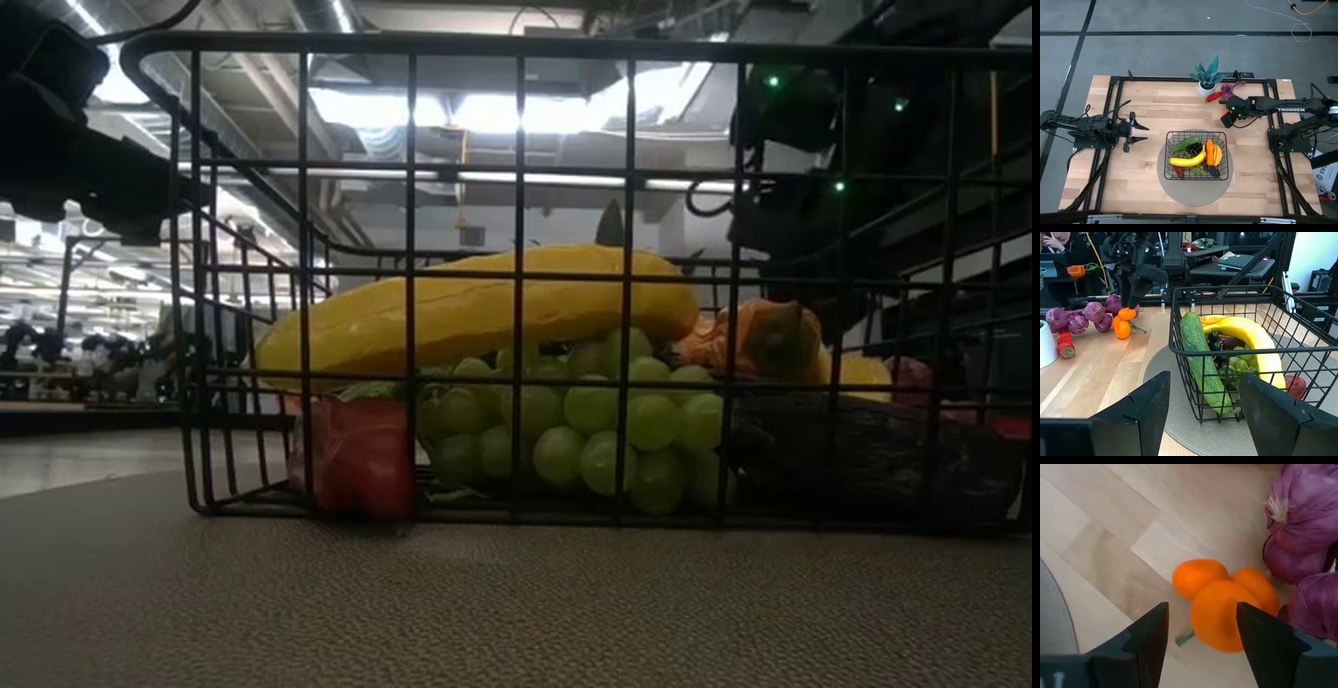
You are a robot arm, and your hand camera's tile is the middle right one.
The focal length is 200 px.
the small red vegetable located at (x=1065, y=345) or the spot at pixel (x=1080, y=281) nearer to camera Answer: It looks like the small red vegetable located at (x=1065, y=345) is nearer.
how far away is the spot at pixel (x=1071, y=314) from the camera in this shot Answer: 0.498 meters.
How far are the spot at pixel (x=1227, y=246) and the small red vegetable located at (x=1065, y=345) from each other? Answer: Close to 1.399 meters.
